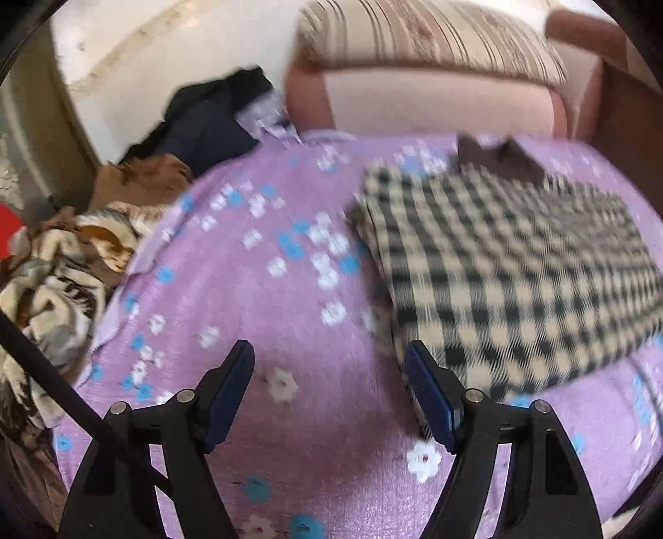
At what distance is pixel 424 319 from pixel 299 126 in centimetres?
56.1

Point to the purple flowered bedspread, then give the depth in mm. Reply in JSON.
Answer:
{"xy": [269, 331], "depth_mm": 222}

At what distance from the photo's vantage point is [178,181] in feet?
1.370

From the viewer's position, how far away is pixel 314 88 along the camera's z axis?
18.40 inches

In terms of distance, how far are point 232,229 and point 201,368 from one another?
19.8 cm

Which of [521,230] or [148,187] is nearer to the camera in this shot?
[521,230]

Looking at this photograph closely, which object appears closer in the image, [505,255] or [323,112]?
[505,255]

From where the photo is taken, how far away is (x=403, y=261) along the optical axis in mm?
186

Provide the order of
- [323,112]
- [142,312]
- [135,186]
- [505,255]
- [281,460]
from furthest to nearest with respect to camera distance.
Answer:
[323,112], [135,186], [142,312], [505,255], [281,460]

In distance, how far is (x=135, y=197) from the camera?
38.0cm

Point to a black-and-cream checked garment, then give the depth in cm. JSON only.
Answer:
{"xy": [517, 265], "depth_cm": 17.1}

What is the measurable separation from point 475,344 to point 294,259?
20.0cm

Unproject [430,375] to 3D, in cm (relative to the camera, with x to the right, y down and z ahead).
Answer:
(3.7, 3.6, 8.4)

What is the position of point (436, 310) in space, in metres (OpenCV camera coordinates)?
(0.071, 0.022, 0.158)

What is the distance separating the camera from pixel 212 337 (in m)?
0.224

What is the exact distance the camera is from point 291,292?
0.248 meters

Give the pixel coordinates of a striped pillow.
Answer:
(422,37)

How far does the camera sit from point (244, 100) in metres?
0.590

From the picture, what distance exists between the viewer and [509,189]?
0.256 m

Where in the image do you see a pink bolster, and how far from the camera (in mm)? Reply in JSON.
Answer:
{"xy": [435, 99], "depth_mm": 449}

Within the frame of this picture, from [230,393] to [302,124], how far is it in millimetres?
607

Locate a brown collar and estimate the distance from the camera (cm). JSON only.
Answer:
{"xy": [497, 159], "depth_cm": 33.4}
